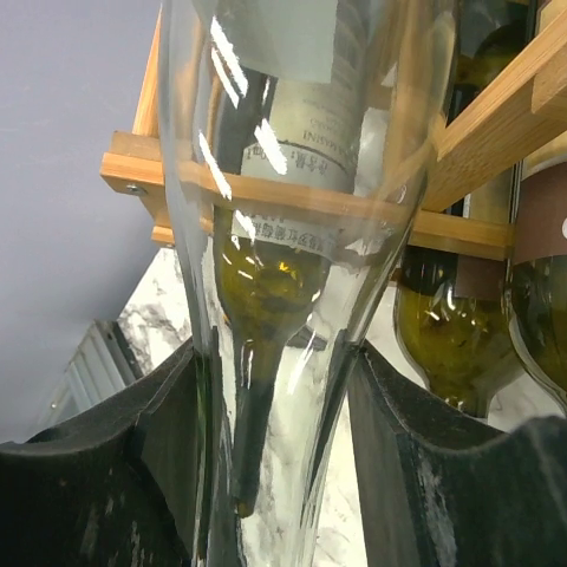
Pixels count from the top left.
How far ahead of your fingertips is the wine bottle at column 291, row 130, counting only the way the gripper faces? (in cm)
0.9
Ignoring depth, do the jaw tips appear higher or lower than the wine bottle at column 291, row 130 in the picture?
Lower.
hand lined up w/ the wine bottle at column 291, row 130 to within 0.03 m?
No.
